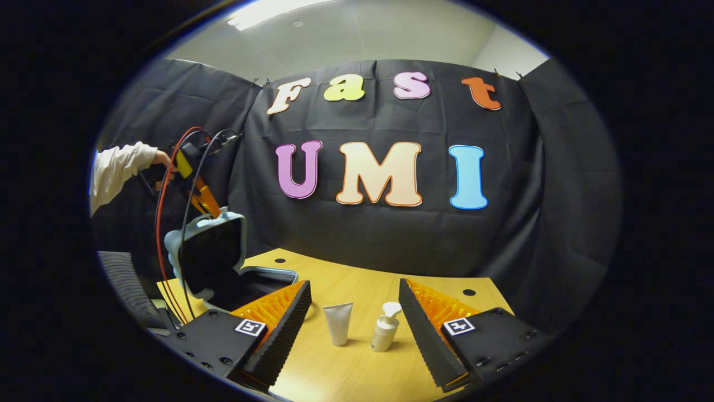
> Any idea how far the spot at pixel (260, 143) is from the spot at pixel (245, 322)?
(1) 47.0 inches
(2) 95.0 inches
1
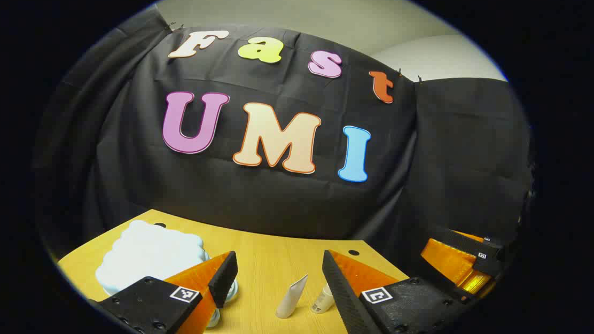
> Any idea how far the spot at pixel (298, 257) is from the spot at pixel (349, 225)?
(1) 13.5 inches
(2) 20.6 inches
1
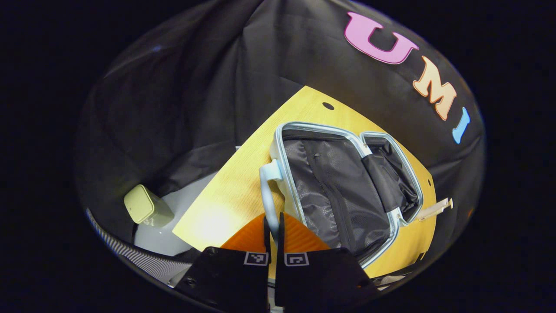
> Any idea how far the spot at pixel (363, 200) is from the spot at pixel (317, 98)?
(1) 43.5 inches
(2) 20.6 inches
2
